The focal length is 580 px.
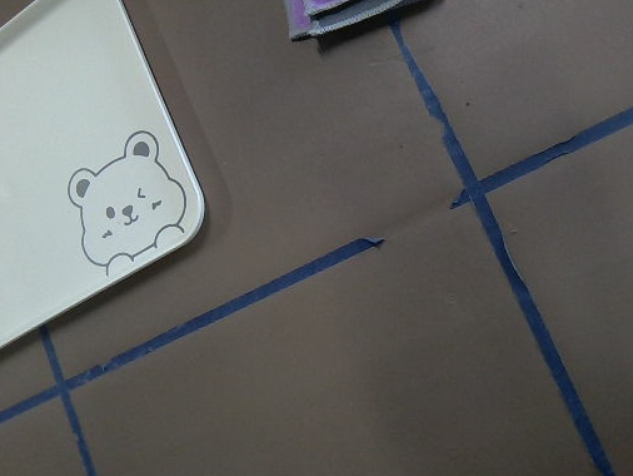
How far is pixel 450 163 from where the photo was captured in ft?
1.321

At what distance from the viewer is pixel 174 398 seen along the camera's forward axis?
48.1 cm

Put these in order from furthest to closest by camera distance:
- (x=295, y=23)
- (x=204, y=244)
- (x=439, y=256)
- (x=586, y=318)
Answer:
(x=204, y=244) > (x=295, y=23) > (x=439, y=256) > (x=586, y=318)

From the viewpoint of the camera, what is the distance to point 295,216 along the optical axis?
0.445 meters

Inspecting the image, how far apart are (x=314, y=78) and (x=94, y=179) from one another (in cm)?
21.7

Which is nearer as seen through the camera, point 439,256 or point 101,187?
point 439,256

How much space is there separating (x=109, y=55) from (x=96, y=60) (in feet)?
0.045

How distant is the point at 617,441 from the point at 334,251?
0.739 feet

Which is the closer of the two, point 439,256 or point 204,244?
point 439,256

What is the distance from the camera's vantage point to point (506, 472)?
0.385 metres

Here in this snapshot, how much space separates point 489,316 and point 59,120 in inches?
16.03

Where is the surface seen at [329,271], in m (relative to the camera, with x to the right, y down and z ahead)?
(0.010, 0.025, 0.434)

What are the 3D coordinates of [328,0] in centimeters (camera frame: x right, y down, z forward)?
(0.9, -17.5, 42.4)

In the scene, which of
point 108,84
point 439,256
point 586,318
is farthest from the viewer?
point 108,84

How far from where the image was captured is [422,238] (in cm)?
40.9

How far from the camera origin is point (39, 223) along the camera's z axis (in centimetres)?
53.4

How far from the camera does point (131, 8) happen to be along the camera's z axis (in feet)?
1.651

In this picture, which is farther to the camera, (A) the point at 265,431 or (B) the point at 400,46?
(A) the point at 265,431

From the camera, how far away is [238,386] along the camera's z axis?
1.508ft

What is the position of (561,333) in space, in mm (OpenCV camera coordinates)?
(160, 63, 374)

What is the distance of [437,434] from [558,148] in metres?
0.212

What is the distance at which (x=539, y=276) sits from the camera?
0.380 metres

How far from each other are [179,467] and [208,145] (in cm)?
26.3
